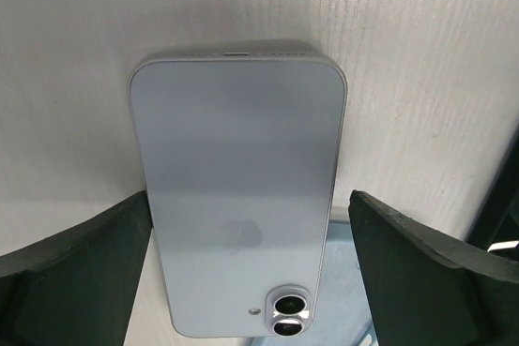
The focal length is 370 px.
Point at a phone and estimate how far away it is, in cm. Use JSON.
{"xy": [238, 127], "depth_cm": 12.2}
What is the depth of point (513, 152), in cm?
16.3
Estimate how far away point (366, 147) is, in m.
0.151
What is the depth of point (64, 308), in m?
0.081
